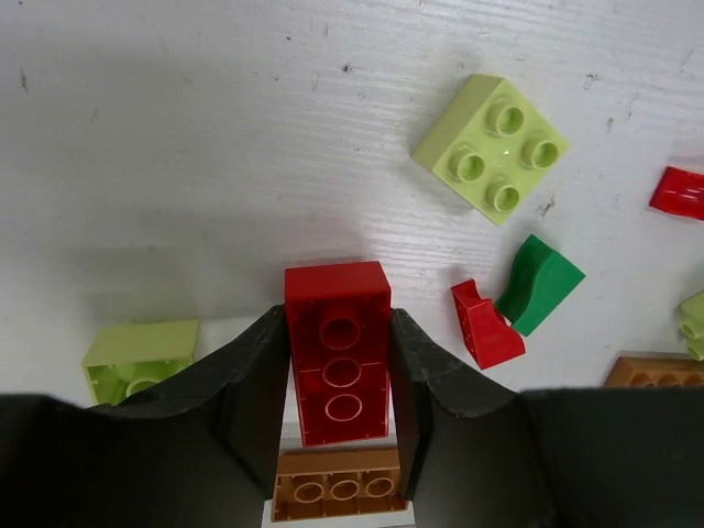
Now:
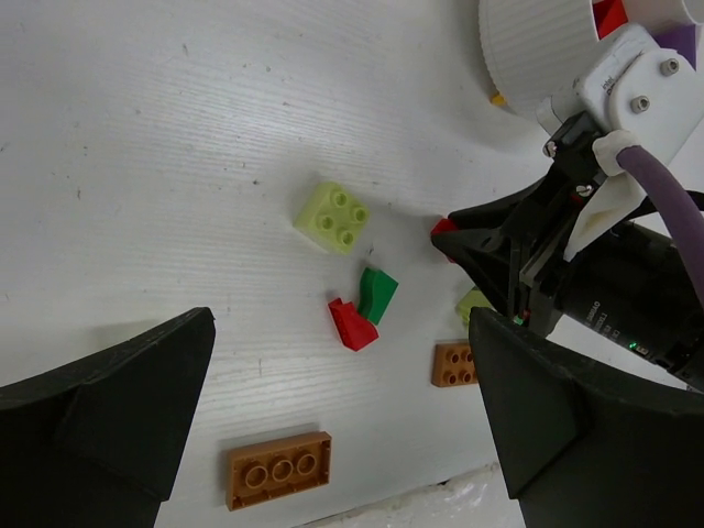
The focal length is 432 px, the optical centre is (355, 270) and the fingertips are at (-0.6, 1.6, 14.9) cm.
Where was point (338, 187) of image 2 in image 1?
[509, 91]
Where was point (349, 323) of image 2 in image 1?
[479, 330]
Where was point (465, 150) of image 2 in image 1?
out of view
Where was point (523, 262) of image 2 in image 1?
out of view
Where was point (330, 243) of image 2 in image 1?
[472, 202]
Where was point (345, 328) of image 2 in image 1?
[471, 334]
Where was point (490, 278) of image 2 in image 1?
out of view
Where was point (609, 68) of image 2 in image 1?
out of view
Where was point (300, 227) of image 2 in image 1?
[422, 162]
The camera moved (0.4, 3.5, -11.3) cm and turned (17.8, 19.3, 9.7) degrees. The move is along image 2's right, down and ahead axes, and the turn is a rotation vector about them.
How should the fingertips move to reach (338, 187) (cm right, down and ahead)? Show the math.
Match in image 1: (509, 91)
Lens distortion: small
Corrected for the turn = (509, 91) rotated by (-17.8, -19.3, -9.7) degrees = (334, 231)
Parallax in y = 231 − 187 = 44 px
Pixels from centre = 231 − 270 = -39 px
Depth = (focal length × move down − pixels from centre × move ahead) / parallax = (432 × 3.5 − (-39) × (-11.3)) / 44 = (1512 − 440.7) / 44 = 1071.3 / 44 = 24.3 cm
Right of the camera = (x − centre x) × depth / focal length = (338 − 355) × 24.3 / 432 = -1.0 cm
Down from the camera = (y − centre y) × depth / focal length = (187 − 270) × 24.3 / 432 = -4.7 cm
Offset = (right, down, depth) − fingertips = (-1.0, -4.7, 24.3) − (-0.6, 1.6, 14.9) = (-0.4, -6.3, 9.4) cm
Between the fingers? no
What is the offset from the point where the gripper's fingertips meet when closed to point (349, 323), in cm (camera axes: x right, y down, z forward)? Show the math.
Match in image 1: (479, 330)
Lens distortion: small
Corrected for the turn = (479, 330) rotated by (-17.8, -19.3, -9.7) degrees = (355, 461)
Parallax in y = 461 − 323 = 138 px
Pixels from centre = 461 − 270 = 191 px
Depth = (focal length × move down − pixels from centre × move ahead) / parallax = (432 × 3.5 − 191 × (-11.3)) / 138 = (1512 − (-2158.3)) / 138 = 3670.3 / 138 = 26.6 cm
Right of the camera = (x − centre x) × depth / focal length = (349 − 355) × 26.6 / 432 = -0.4 cm
Down from the camera = (y − centre y) × depth / focal length = (323 − 270) × 26.6 / 432 = 3.3 cm
Offset = (right, down, depth) − fingertips = (-0.4, 3.3, 26.6) − (-0.6, 1.6, 14.9) = (0.2, 1.7, 11.7) cm
Between the fingers? no
